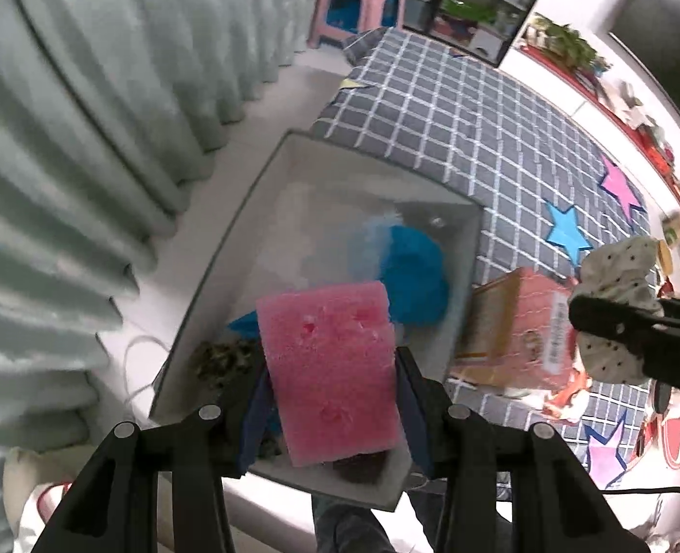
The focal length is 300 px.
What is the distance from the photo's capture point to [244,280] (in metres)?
0.302

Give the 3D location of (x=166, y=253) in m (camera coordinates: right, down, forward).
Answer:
(-0.563, -0.077, 0.855)

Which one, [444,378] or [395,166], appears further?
[395,166]

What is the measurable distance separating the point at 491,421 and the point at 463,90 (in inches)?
21.06

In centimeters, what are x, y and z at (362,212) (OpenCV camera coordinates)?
(2.6, -7.3, 33.9)

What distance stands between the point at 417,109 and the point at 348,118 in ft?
0.390

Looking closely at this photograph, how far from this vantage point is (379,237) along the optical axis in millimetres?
274

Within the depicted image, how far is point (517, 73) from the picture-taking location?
1.197 m

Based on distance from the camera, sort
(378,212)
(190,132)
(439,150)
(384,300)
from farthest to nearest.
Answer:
(190,132)
(439,150)
(378,212)
(384,300)

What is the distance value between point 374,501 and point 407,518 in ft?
2.717

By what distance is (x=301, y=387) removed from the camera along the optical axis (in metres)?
0.099

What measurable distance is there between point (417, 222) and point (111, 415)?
1.047 metres

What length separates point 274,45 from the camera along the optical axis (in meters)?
0.920

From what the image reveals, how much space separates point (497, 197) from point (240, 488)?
3.117ft

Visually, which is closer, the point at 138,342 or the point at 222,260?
the point at 222,260

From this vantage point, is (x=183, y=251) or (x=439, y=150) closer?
(x=439, y=150)

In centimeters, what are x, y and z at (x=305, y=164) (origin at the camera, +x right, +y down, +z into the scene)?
(-3.6, -11.9, 30.1)

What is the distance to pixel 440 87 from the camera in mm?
431

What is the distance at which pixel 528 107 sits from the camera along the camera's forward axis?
453 millimetres

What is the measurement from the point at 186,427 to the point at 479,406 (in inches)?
13.07

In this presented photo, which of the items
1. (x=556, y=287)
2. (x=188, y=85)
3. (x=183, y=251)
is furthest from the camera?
(x=183, y=251)

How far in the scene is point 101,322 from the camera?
0.674 meters

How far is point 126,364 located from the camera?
745 mm
